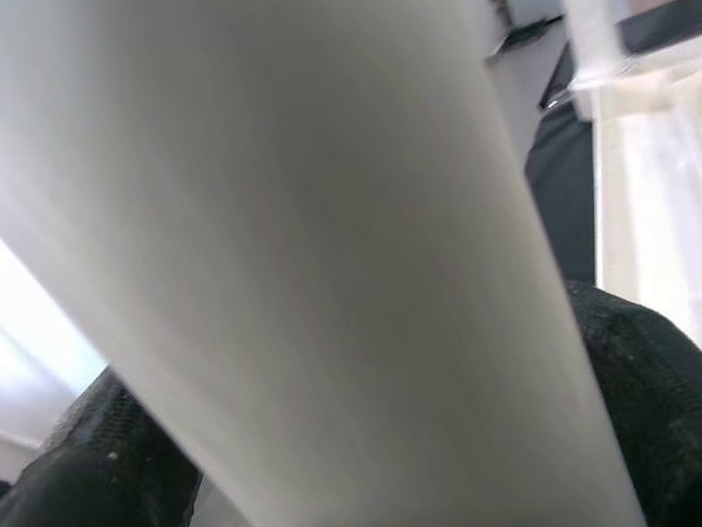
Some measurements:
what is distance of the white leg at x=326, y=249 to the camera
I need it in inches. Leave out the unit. 2.4
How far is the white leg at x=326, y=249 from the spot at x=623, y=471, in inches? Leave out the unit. 2.0
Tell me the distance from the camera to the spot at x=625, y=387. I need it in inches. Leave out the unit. 2.5
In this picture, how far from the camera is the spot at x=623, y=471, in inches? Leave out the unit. 2.6
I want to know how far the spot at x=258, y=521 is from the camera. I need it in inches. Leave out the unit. 2.8
